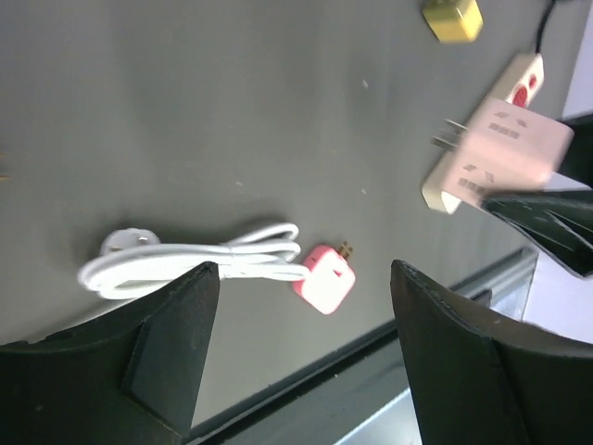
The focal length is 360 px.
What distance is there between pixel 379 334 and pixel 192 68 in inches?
16.06

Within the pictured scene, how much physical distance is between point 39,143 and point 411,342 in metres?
0.221

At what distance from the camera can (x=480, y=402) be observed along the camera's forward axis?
0.072 metres

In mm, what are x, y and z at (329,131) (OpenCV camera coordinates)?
(26, -84, 330)

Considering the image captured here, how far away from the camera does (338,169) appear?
0.351 m

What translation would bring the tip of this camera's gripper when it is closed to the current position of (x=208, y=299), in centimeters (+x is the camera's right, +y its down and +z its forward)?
(-3.6, 0.9, -1.5)

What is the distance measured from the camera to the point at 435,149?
440 millimetres

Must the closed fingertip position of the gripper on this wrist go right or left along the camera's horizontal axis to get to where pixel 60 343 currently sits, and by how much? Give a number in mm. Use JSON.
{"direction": "left", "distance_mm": 47}

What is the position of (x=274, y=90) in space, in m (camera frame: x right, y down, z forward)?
(-0.021, -0.104, 0.284)

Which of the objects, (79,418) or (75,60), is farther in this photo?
(75,60)

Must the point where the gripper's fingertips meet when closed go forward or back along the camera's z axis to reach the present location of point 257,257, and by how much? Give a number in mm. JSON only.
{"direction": "forward", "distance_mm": 136}

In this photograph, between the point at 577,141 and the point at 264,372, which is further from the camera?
the point at 264,372

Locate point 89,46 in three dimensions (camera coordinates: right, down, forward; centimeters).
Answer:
(-12.1, -10.1, 20.4)

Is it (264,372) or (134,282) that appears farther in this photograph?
(264,372)

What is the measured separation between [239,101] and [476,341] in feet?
0.792

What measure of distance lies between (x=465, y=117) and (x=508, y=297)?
0.469 meters

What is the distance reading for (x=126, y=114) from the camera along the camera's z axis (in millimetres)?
226

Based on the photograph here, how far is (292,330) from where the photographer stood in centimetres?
38.0

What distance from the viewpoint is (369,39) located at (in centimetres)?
32.5

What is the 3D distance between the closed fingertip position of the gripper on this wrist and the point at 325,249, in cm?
21.0

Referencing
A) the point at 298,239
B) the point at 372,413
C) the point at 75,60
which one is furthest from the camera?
the point at 372,413

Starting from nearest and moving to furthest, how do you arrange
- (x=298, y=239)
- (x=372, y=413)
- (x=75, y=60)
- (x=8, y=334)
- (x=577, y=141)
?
(x=75, y=60), (x=8, y=334), (x=577, y=141), (x=298, y=239), (x=372, y=413)

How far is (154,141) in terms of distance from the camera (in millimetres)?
241

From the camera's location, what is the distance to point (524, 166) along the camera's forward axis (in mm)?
219

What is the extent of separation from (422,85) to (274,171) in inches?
7.96

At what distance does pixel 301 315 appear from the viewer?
0.382 m

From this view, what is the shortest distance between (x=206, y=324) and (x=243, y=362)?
0.793 feet
